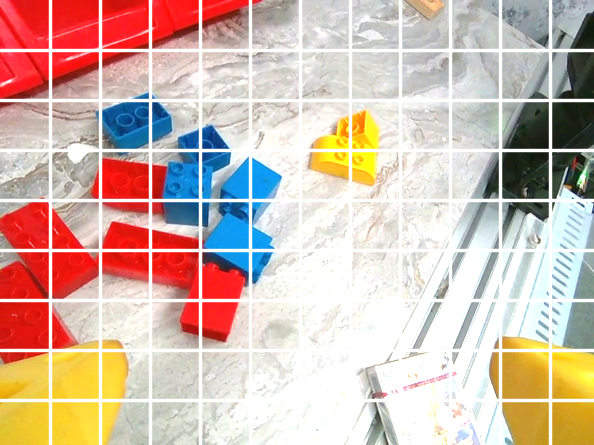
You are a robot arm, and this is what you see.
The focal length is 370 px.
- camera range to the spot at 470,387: 28 cm.
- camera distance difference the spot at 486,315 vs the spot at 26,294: 10 cm.
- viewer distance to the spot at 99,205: 27 cm.
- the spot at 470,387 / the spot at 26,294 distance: 31 cm.
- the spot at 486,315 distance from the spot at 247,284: 21 cm.
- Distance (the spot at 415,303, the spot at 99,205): 26 cm.
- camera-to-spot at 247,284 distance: 27 cm.
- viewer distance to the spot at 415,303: 30 cm.
